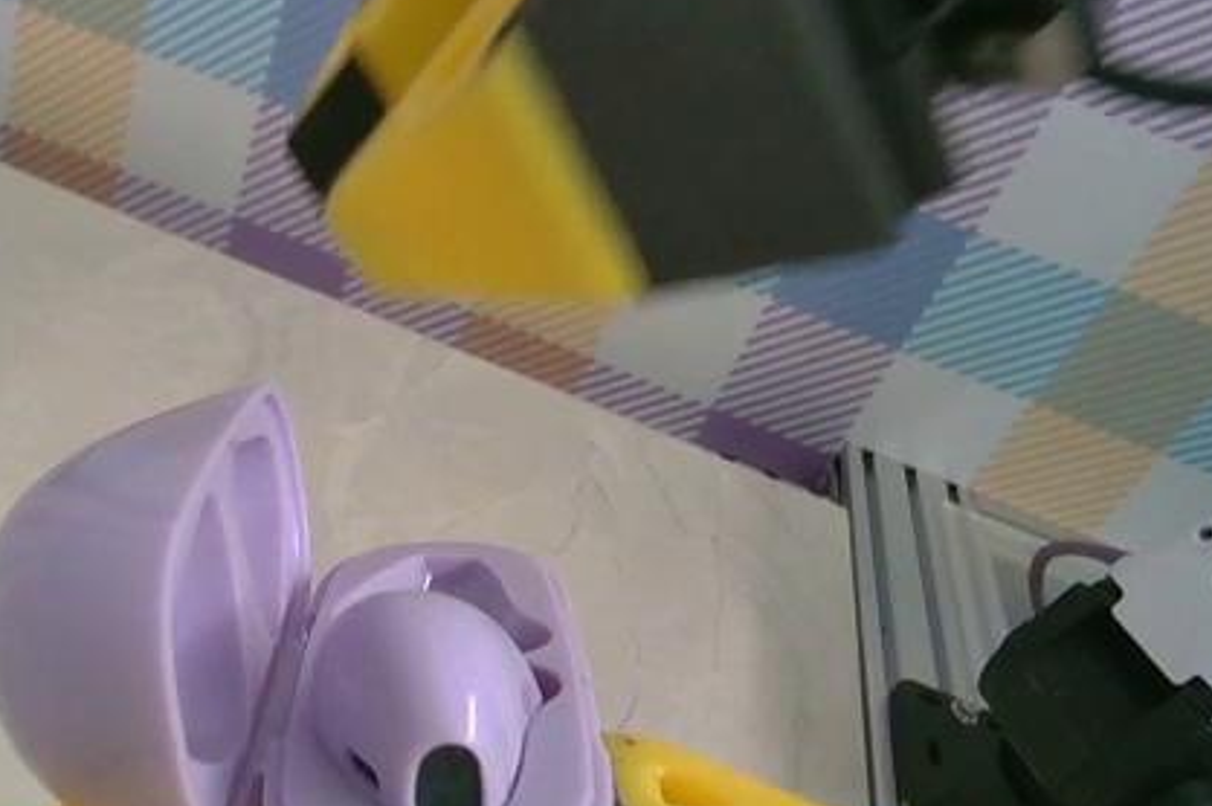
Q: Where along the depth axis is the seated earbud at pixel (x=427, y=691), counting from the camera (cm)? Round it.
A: 6 centimeters
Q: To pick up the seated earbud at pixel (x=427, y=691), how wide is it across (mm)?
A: 14 millimeters
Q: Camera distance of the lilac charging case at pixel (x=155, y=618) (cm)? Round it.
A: 6 centimeters
